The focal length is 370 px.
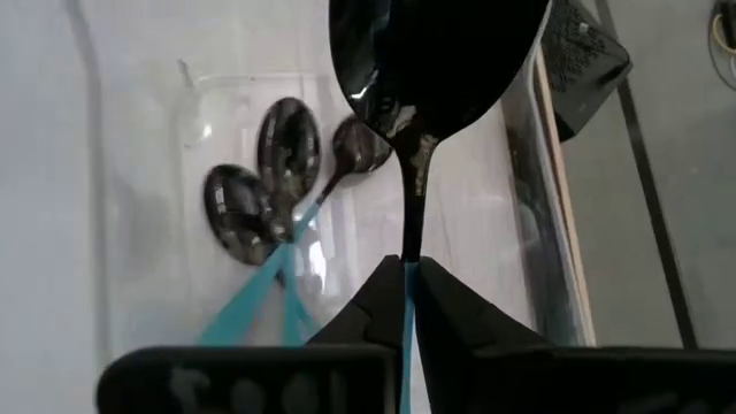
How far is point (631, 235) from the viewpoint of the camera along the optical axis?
4.392 feet

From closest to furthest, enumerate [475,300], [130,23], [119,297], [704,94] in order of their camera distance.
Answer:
[475,300] < [119,297] < [130,23] < [704,94]

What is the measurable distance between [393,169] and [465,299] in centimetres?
15.8

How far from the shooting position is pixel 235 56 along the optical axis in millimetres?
218

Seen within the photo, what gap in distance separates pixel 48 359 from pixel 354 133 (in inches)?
6.88

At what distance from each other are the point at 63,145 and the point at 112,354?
0.103m

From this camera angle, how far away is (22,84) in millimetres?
181

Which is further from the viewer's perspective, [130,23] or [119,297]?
[130,23]

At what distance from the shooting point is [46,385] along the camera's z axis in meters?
0.158

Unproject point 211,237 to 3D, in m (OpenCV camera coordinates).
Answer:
(-0.081, 0.014, 0.191)

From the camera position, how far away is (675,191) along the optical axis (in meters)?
1.403

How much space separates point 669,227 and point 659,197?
0.114 m

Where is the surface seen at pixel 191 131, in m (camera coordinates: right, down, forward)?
(-0.096, -0.042, 0.201)

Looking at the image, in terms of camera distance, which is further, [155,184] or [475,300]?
[155,184]

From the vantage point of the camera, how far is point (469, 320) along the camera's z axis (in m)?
0.068

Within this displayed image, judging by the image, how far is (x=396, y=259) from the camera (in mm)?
104

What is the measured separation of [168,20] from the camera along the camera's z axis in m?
0.211
